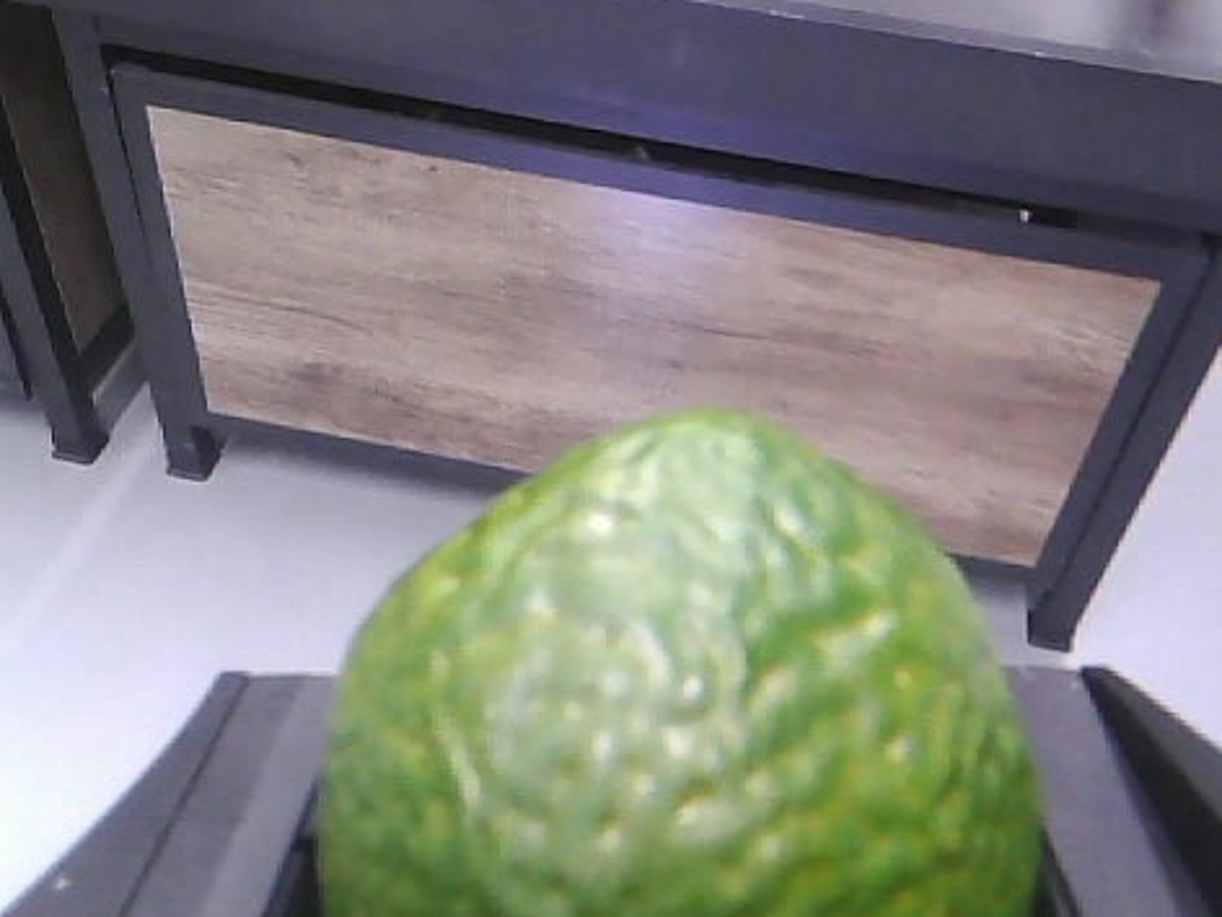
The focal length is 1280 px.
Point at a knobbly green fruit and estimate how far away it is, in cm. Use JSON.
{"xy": [677, 814], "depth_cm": 8.3}
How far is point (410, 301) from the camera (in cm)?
131.6
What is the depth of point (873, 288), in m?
1.197
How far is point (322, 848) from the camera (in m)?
0.099
